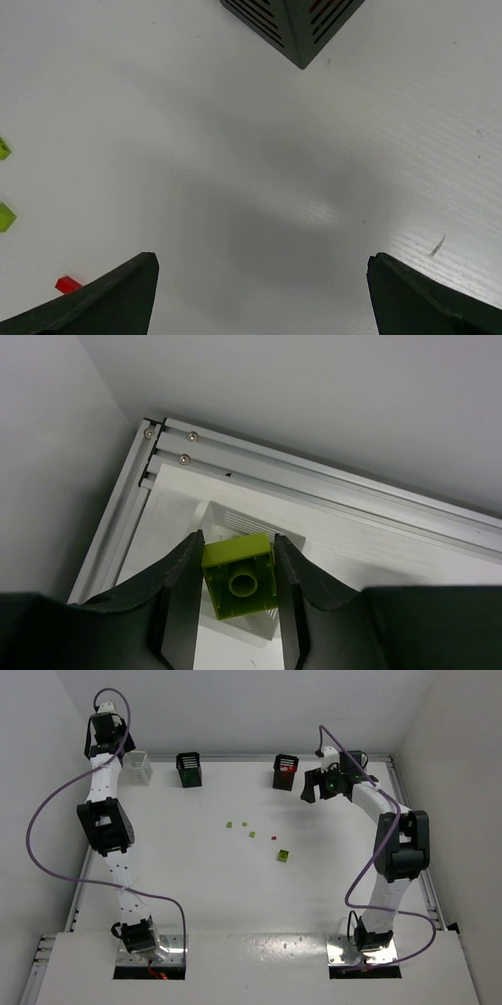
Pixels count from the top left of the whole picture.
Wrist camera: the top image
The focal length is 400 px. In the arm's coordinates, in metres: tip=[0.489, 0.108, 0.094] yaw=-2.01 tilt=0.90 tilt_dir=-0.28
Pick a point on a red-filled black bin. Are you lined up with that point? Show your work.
Red-filled black bin: pixel (292, 5)
Where the gripper would land if lowered vertically: (296, 243)
Error right in the image: about 0.009 m
Error up in the image: about 0.112 m
Image right, in the arm's axes = (cos(yaw), sin(yaw)) = (cos(-2.01), sin(-2.01)) = (-0.425, -0.905)
Image up, in the arm's axes = (-sin(yaw), cos(yaw)) = (0.905, -0.425)
Move = error right * image right + error up * image up = 0.009 * (-0.425, -0.905) + 0.112 * (0.905, -0.425) = (0.098, -0.056) m
New position = tip + move = (0.489, 0.108) + (0.098, -0.056) = (0.587, 0.052) m
Distance to move = sqrt(0.098^2 + (-0.056)^2) = 0.113 m
Lined up (within 0.02 m)? 0.113 >= 0.02, so no
